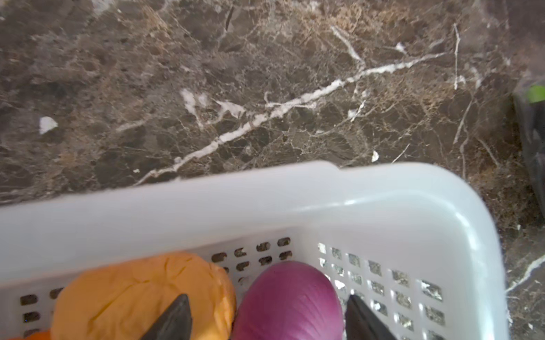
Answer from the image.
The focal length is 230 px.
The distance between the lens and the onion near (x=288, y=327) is 10.9 cm.
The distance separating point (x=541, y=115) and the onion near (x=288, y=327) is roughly 30.8 cm.
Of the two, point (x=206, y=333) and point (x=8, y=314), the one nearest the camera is point (x=206, y=333).
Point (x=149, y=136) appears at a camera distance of 15.3 cm.
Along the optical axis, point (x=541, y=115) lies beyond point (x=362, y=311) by 15.4 cm.
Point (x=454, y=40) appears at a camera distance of 21.9 cm.
